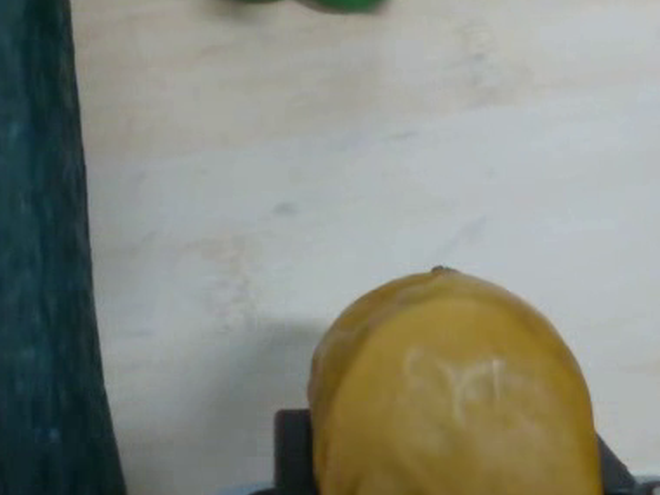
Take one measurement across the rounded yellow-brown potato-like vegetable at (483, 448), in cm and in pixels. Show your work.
Physical size ~ 4.2 cm
Edges: (315, 470), (594, 435)
Apparent size = sqrt((594 - 315)**2 + (470 - 435)**2) = 281 px
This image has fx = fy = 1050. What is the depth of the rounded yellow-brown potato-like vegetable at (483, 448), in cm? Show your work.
Depth = focal length * physical size / apparent size = 1050 * 4.2 / 281 = 15.7 cm
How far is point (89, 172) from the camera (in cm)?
26.1
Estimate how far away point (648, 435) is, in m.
0.249
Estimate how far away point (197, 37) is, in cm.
27.2
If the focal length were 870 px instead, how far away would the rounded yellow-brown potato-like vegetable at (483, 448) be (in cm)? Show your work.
Depth = focal length * physical size / apparent size = 870 * 4.2 / 281 = 13.0 cm
